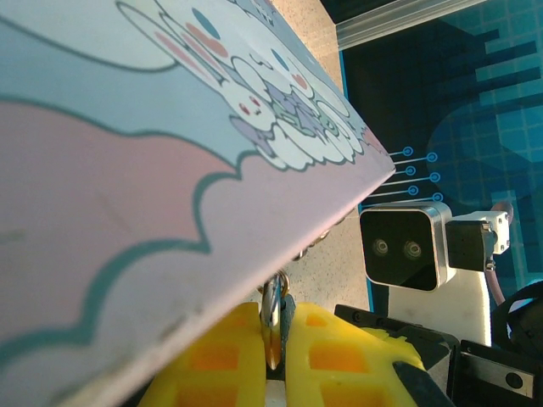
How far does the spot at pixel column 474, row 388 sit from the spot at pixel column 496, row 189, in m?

roughly 0.496 meters

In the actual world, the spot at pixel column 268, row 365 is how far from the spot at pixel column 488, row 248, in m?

roughly 0.132 meters

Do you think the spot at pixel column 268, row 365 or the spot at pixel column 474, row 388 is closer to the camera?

the spot at pixel column 268, row 365

